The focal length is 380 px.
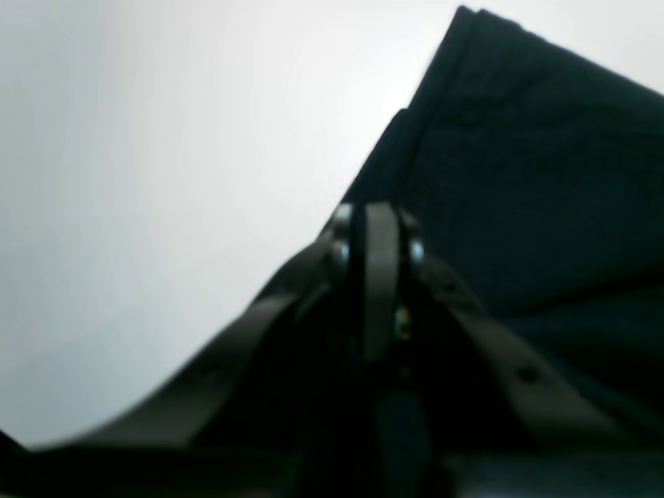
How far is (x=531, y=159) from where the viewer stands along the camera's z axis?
0.156 m

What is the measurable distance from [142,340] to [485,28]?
0.196 metres

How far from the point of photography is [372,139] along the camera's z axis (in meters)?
0.157

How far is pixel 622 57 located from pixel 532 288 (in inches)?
4.56

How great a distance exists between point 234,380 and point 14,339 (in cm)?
14.0

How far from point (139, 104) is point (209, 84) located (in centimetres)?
3.1

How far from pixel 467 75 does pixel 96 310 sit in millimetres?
181

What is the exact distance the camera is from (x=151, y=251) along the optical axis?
0.156 meters

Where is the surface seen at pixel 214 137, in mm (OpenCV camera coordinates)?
(-48, -46, 162)

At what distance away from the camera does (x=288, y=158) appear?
6.23 inches

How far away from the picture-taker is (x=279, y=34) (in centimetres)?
16.7

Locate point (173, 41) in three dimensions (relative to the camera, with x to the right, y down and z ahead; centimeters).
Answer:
(-6.8, -9.0, 17.0)

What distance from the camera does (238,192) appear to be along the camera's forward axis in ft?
0.516

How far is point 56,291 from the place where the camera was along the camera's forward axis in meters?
0.156

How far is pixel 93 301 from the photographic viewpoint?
0.154 meters

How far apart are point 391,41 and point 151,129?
10.9 cm

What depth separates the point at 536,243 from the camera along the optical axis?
144 millimetres

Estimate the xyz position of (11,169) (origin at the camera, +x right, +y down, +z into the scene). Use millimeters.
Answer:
(-131, -33, 166)
